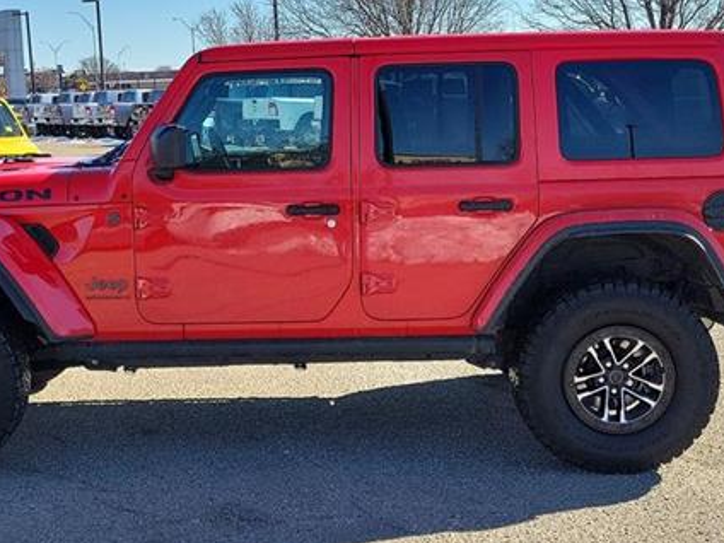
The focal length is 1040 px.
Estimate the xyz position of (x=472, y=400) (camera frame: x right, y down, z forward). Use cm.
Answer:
(64, 76, 614)

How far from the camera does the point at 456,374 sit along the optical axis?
6.69 meters

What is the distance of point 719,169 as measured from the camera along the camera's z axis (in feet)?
16.2

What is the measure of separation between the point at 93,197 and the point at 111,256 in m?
0.29

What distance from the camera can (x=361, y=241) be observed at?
4.88m

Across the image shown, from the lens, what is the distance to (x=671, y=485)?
4.78 meters

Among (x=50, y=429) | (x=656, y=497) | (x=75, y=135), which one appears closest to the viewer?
(x=656, y=497)

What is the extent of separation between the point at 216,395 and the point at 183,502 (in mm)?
1664

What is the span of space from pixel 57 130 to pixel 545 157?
40.1 metres

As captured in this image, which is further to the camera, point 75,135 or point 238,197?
point 75,135

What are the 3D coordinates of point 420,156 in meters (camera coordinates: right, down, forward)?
(0.28, -0.54, 4.91)

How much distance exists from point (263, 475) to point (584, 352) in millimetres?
1616

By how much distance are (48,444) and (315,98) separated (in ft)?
7.51

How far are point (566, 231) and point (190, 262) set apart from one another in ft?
5.75

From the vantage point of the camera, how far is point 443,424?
5.69m

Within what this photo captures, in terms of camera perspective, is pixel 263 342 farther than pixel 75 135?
No

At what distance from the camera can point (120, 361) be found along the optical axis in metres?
4.95

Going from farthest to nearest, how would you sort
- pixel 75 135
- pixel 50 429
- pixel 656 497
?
1. pixel 75 135
2. pixel 50 429
3. pixel 656 497

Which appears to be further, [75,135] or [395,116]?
[75,135]

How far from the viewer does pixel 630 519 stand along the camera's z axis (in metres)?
4.39

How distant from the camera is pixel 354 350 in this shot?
4946 millimetres

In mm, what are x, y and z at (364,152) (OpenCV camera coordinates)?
(11, -554, 4865)

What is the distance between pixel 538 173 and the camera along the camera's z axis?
488 centimetres
